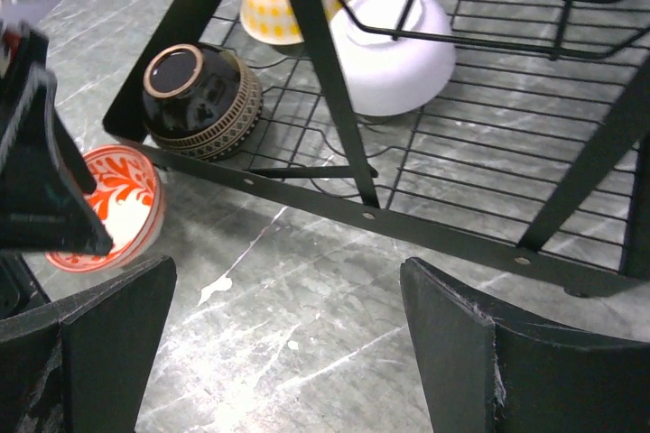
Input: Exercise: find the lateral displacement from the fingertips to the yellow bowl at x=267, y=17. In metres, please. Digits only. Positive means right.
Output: -0.028
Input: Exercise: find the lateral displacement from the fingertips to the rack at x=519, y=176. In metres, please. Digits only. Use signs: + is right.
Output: +0.172
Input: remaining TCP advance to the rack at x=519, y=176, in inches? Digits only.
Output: 5.3
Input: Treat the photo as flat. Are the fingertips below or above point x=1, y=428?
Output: Above.
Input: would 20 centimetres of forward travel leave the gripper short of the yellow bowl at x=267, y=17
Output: Yes.
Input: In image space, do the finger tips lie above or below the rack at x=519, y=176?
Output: Below.
